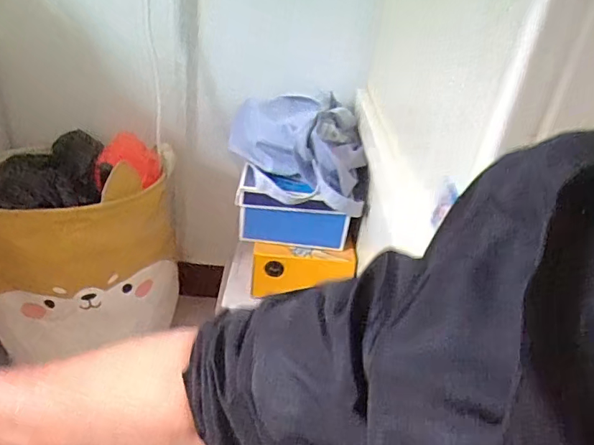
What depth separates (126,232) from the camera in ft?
2.72

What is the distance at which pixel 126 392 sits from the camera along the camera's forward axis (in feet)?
1.08

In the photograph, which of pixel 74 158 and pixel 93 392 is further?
pixel 74 158

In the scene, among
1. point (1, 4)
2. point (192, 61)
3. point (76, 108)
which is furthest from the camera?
point (76, 108)

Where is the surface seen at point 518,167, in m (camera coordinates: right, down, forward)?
(0.090, -0.022, 0.198)

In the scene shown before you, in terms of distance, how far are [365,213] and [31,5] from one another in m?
0.79

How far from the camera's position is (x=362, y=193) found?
0.80 m

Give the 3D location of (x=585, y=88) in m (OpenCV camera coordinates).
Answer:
(0.201, -0.094, 0.343)

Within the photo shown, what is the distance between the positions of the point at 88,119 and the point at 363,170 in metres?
0.71

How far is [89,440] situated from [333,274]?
0.54 meters

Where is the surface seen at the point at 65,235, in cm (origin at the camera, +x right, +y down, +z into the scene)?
(-36.3, 2.1, 77.0)

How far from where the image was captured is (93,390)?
33.9 cm

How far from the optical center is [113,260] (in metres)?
0.82

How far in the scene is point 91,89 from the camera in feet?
3.53

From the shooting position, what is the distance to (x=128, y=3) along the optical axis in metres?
0.84

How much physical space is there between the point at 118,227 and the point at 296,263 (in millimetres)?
302

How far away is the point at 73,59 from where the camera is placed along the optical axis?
1030 mm

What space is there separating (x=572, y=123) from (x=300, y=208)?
0.49 meters

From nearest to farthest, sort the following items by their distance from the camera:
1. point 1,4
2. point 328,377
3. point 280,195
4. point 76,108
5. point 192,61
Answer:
point 328,377, point 280,195, point 192,61, point 1,4, point 76,108

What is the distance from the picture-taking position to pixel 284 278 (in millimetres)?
841

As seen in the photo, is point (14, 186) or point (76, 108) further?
point (76, 108)

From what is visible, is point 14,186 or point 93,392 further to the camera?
point 14,186

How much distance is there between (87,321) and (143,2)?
0.55m
